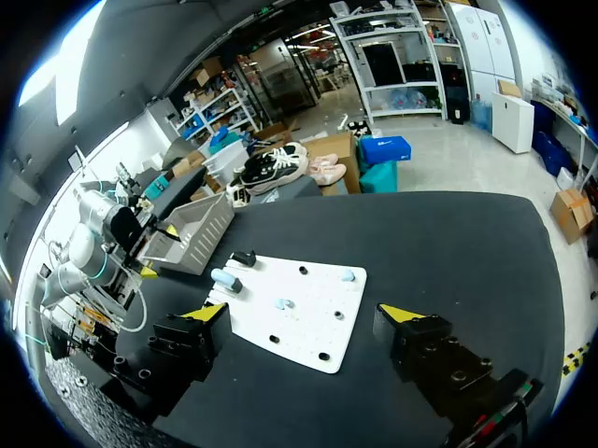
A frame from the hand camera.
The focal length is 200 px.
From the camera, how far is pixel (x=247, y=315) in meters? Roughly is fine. Approximately 0.31 m
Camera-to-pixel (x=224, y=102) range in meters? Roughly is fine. Approximately 3.00 m
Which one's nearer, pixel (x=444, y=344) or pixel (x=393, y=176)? Pixel (x=444, y=344)
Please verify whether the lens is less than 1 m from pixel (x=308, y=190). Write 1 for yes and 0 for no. 1
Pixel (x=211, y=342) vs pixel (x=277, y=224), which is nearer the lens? Pixel (x=211, y=342)
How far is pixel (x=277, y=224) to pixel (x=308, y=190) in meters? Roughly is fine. Approximately 0.37 m
